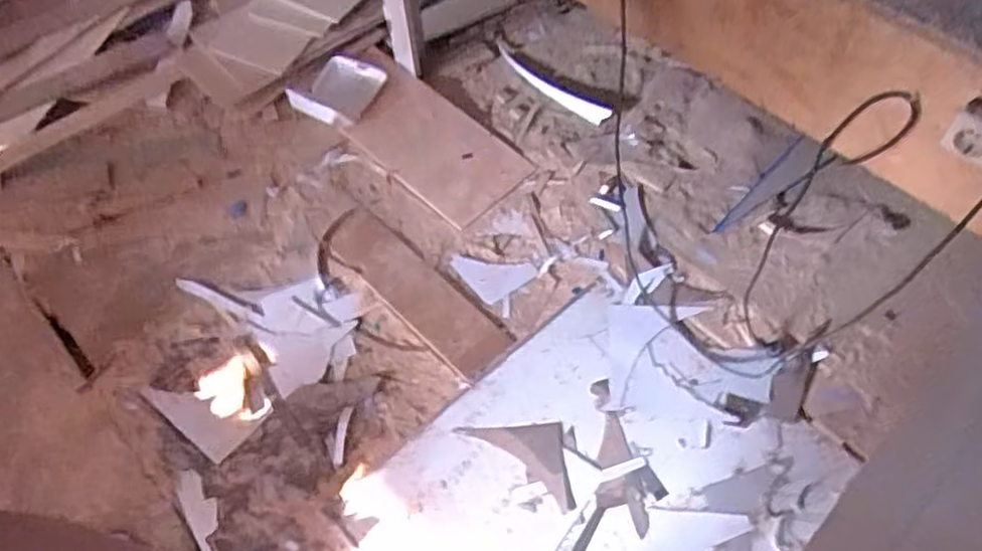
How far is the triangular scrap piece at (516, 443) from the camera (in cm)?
139.2
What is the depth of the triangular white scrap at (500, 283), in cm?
164.2
